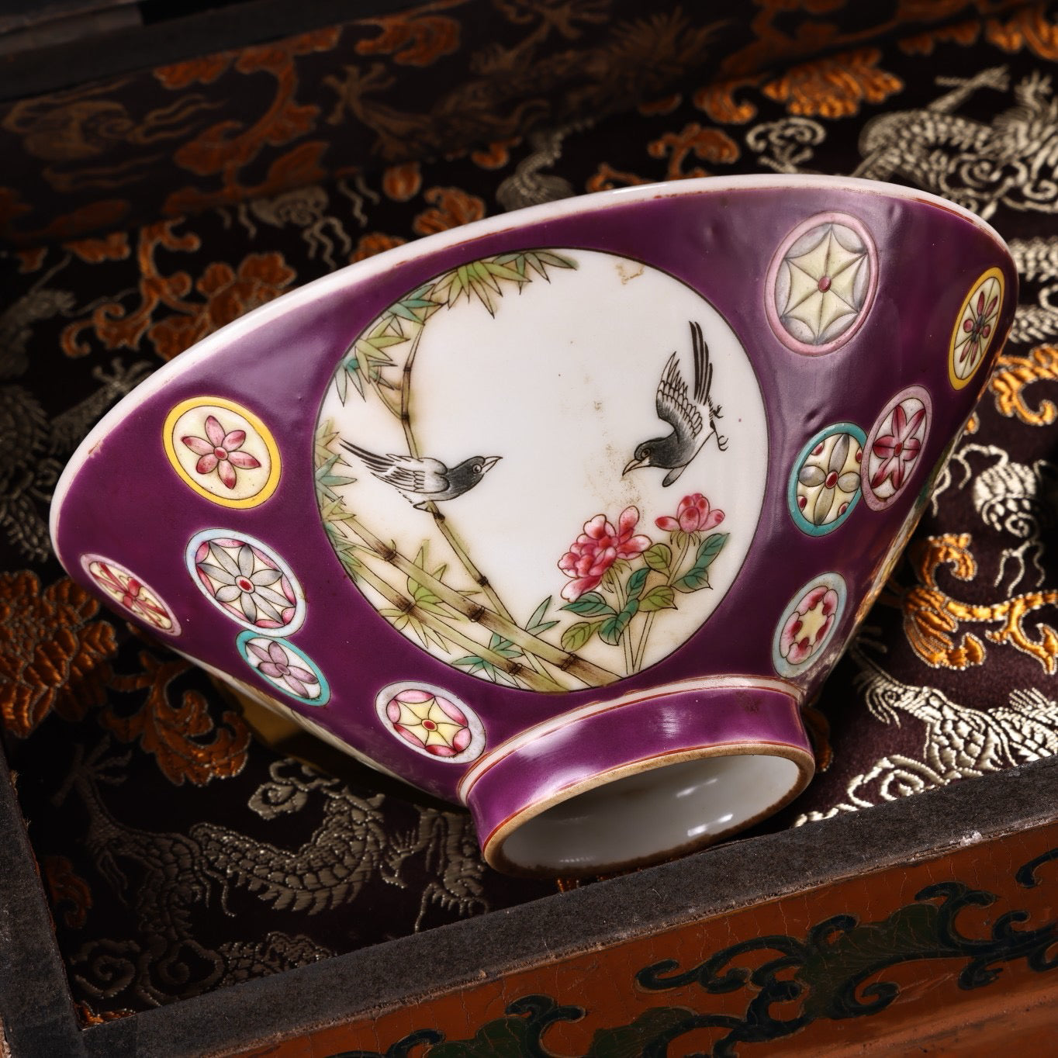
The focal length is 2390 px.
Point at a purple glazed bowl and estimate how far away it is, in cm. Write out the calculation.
Location: (555, 496)
Endpoints: (126, 613), (1000, 347)
Size in the image = √((1000 - 126)² + (613 - 347)²) = 914 px
Real size ≈ 12.8 cm
Distance from the camera = focal length · real size / size in the image = 2390 · 12.8 / 914 = 33.5 cm
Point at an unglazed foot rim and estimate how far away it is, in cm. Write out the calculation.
Location: (667, 845)
Endpoints: (485, 857), (813, 762)
Size in the image = √((813 - 485)² + (857 - 762)²) = 341 px
Real size ≈ 5.4 cm
Distance from the camera = focal length · real size / size in the image = 2390 · 5.4 / 341 = 37.8 cm
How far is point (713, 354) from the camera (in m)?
0.326
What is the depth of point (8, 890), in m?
0.337
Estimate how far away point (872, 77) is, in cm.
49.2
